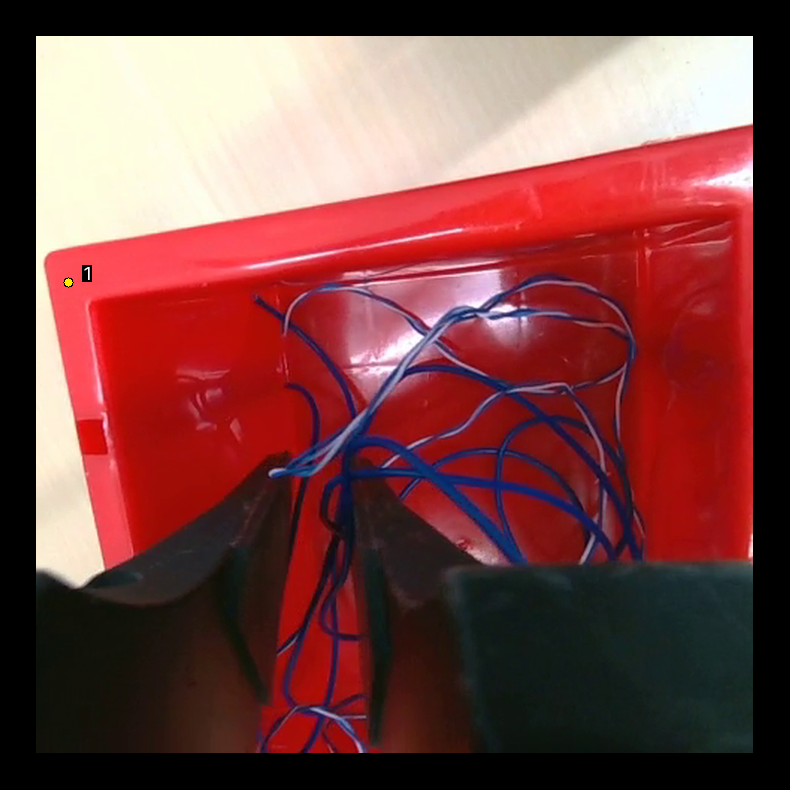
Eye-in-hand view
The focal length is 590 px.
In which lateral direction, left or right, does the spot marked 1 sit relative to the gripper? Left
